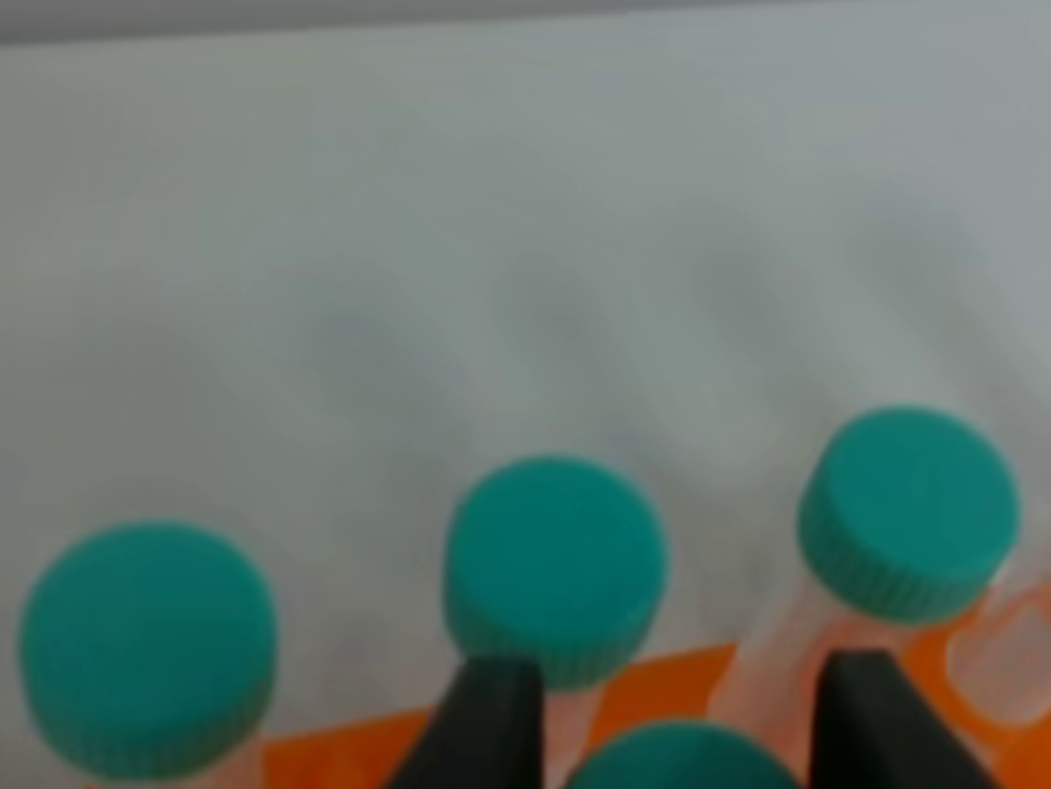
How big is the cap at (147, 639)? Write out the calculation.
Real size ≈ 2.1 cm
Opposite edges: (147, 523), (147, 777)
Size in pixels = 777 − 523 = 254 px
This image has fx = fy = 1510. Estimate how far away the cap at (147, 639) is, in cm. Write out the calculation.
Depth = focal length × real size ÷ size in pixels = 1510 × 2.1 ÷ 254 = 12.5 cm
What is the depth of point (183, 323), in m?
0.271
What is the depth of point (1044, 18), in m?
0.368
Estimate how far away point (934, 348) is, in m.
0.302
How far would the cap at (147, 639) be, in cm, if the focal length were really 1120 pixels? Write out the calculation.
Depth = focal length × real size ÷ size in pixels = 1120 × 2.1 ÷ 254 = 9.3 cm
